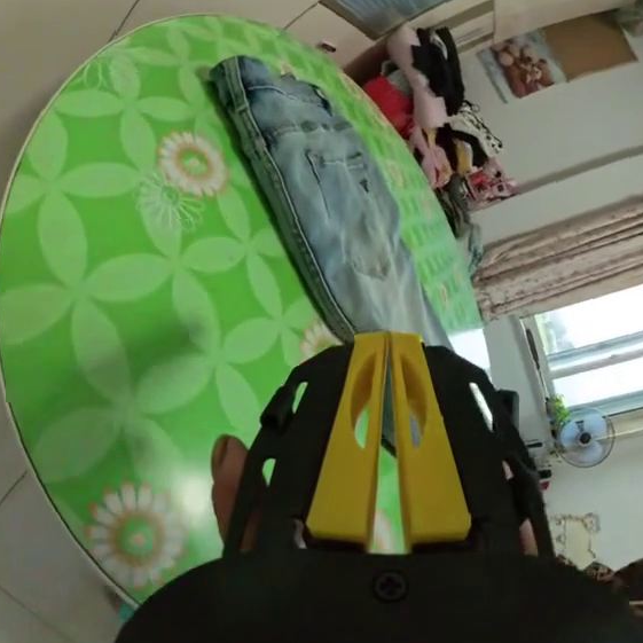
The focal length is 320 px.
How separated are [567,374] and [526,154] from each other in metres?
2.147

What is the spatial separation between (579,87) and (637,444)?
11.355 ft

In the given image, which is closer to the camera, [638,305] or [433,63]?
[433,63]

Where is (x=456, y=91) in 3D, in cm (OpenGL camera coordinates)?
(49.4, 92.8, -101.7)

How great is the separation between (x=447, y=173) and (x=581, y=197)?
1.033m

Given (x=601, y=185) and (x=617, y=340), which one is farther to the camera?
(x=617, y=340)

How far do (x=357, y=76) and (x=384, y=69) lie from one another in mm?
170

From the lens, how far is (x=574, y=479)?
2433 millimetres

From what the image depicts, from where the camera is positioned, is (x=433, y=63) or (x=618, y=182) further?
(x=618, y=182)

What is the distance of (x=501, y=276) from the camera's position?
2.028 metres

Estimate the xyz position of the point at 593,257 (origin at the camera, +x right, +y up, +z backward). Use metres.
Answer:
(1.789, 0.467, -1.631)

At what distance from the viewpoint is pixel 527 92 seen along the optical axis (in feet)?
5.085

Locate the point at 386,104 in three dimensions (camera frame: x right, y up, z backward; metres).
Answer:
(0.227, 0.866, -1.105)

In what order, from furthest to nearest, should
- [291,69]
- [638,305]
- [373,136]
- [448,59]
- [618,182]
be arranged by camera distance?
[638,305] > [618,182] > [448,59] > [373,136] > [291,69]

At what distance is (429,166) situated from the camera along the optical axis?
1.619m

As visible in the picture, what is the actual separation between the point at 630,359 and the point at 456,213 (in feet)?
7.731

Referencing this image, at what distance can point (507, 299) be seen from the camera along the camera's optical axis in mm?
2162

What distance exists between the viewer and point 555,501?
94.82 inches

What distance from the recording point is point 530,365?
244.1 cm

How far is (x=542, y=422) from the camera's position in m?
2.618

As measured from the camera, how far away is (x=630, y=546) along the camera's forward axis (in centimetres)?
152.0

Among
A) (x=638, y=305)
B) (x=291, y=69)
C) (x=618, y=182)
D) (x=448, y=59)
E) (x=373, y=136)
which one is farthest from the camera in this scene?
(x=638, y=305)

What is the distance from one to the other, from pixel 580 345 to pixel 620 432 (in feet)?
3.679
